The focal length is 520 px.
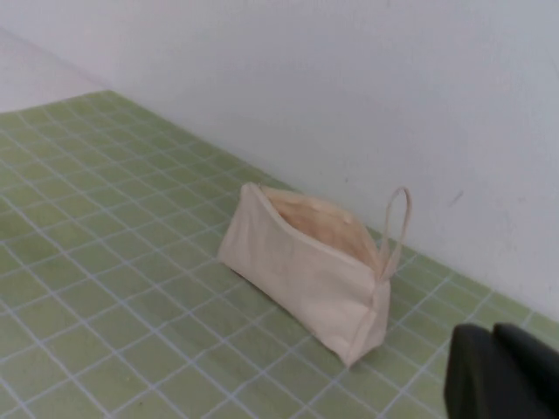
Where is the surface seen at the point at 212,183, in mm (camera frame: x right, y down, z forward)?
(-77, -41, 681)

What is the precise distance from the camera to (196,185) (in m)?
0.668

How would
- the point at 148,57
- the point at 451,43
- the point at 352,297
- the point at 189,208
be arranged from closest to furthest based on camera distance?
the point at 352,297 → the point at 451,43 → the point at 189,208 → the point at 148,57

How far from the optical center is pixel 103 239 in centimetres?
54.5

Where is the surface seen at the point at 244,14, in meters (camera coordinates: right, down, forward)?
(-0.034, -0.243, 0.638)

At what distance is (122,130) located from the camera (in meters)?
0.743

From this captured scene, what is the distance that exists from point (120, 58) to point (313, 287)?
0.516 meters

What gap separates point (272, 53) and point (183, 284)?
12.03 inches

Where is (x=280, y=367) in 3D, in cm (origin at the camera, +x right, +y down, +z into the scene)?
(0.7, 12.8, 44.3)

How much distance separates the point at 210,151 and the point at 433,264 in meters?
0.342

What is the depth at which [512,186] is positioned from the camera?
54.4cm

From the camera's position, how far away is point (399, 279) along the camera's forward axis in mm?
584

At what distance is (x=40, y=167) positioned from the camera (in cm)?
63.1

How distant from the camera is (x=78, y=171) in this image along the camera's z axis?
63.8 centimetres

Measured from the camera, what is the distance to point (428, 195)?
0.600m

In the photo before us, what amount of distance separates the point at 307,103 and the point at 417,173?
0.155m

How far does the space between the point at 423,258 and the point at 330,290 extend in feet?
0.766

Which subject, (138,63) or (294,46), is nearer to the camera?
(294,46)

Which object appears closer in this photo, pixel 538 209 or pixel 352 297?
pixel 352 297

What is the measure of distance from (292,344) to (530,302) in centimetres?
29.5

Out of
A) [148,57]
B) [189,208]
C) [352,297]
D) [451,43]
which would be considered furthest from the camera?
[148,57]

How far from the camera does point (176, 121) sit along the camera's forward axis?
2.544 feet
